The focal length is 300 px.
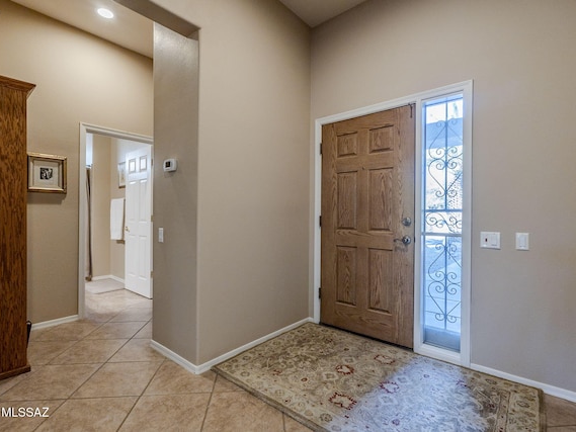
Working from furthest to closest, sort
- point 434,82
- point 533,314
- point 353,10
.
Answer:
point 353,10, point 434,82, point 533,314

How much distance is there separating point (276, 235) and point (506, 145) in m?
1.92

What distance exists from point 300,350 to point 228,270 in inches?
36.5

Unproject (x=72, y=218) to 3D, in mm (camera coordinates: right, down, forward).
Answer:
(-2390, 22, 3292)

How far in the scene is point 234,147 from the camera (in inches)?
96.7

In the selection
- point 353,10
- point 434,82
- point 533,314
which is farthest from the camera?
point 353,10

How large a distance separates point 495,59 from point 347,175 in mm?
1393

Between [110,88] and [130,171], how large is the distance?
136 centimetres

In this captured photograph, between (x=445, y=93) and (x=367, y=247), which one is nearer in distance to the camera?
(x=445, y=93)

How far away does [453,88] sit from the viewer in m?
2.34

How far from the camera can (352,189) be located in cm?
290

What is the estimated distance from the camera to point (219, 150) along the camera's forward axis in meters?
2.34

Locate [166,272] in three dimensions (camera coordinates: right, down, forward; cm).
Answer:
(-102, 48, 251)

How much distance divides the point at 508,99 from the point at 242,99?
6.48 ft

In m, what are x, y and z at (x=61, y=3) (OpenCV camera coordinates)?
(-2.21, -2.07, 2.90)

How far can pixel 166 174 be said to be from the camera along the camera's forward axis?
8.15ft

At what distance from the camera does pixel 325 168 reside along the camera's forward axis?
123 inches

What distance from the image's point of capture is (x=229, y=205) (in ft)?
7.96

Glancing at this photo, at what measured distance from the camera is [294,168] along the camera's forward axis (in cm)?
306

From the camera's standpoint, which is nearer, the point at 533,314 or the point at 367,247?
the point at 533,314

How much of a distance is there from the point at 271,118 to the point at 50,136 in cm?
237

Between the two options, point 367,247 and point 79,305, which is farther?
point 79,305

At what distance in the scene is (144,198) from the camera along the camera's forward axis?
4263mm
